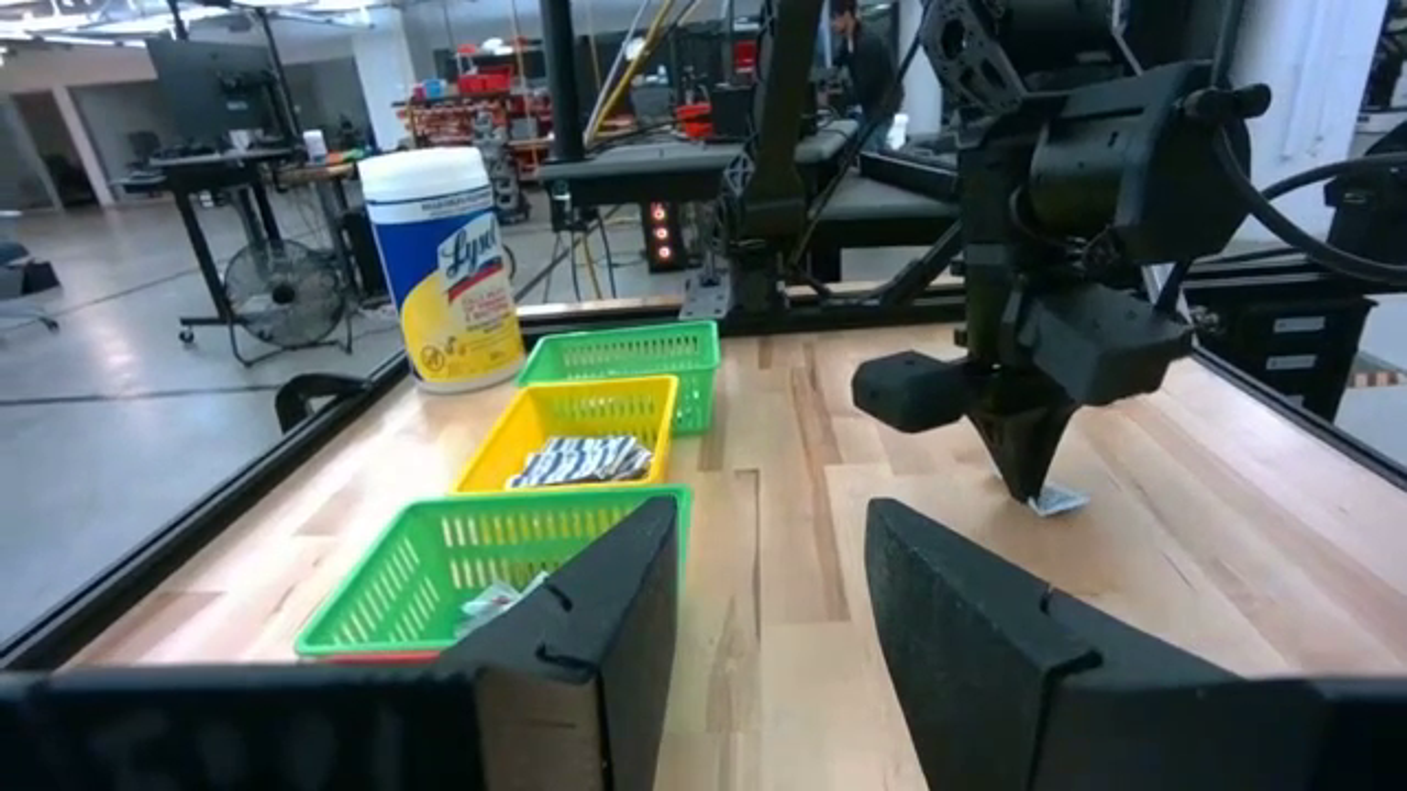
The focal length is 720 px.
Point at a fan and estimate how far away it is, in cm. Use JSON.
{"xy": [286, 288], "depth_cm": 349.5}
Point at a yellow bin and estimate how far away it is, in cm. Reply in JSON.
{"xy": [607, 407], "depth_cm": 56.8}
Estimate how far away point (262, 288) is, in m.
3.486
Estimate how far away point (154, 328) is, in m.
3.980
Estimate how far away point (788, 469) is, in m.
0.528
